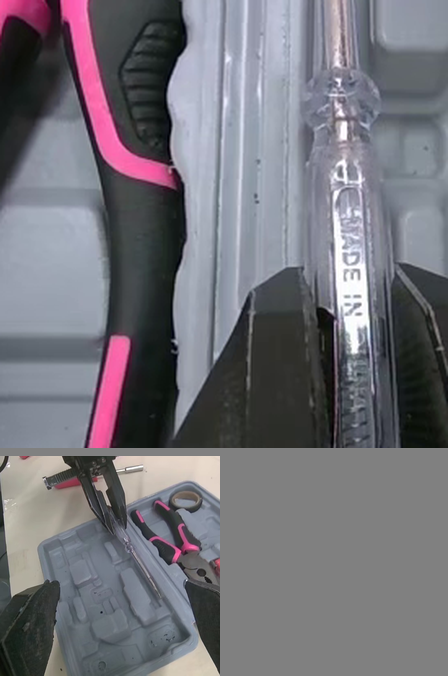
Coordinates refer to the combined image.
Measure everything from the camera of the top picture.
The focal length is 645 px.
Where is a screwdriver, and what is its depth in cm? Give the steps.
Position in the image: (347, 211)
Edge pixels: (308, 203), (381, 199)
Apparent span = √((381 − 308)² + (203 − 199)²) = 73 px
Physical span ≈ 1.2 cm
Distance = focal length × physical span / apparent span = 645 × 1.2 / 73 = 10.6 cm
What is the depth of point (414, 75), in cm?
12.8
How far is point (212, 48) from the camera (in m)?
0.119
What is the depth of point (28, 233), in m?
0.126
